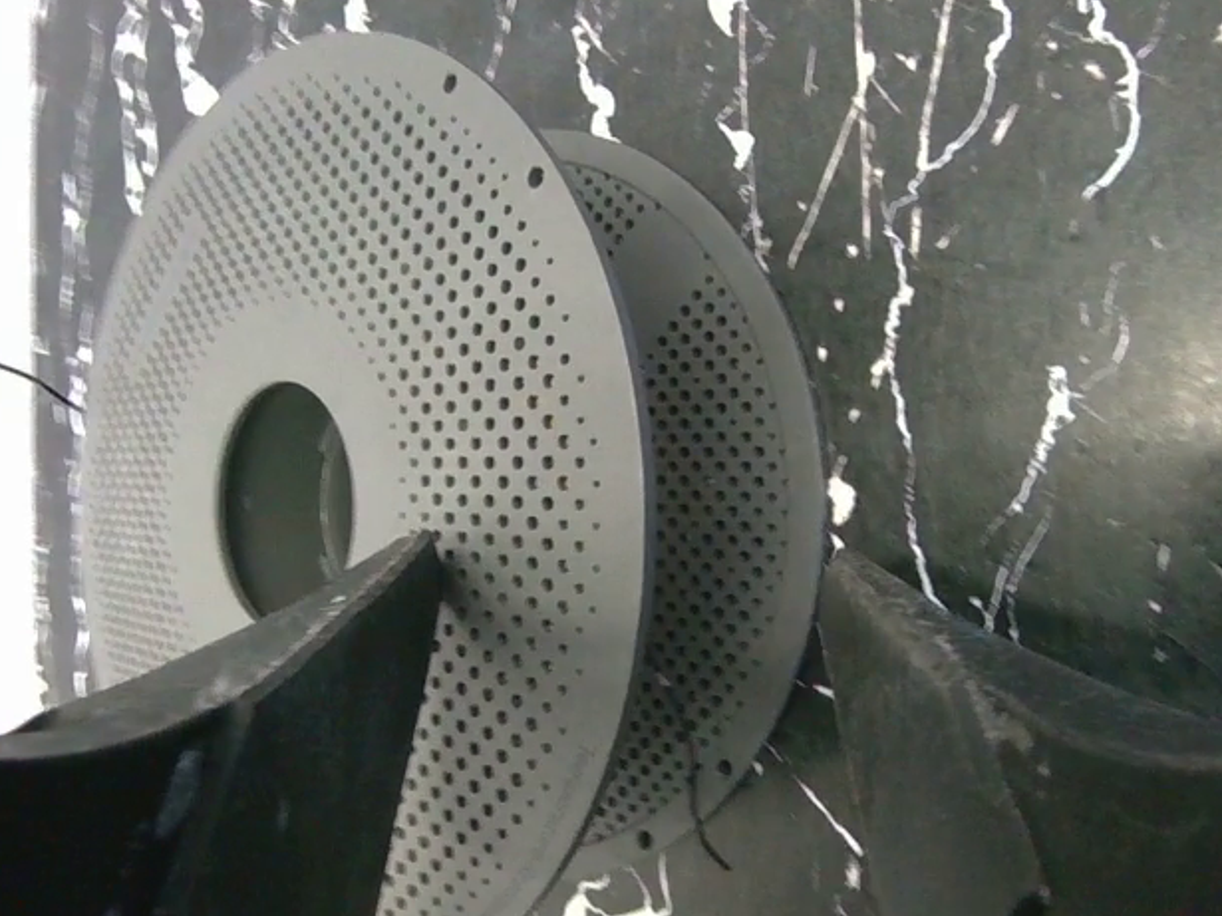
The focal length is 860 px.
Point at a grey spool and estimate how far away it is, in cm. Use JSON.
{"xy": [732, 410], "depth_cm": 19.0}
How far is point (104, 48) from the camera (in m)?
0.395
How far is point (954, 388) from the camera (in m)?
0.164
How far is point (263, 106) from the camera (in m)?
0.180
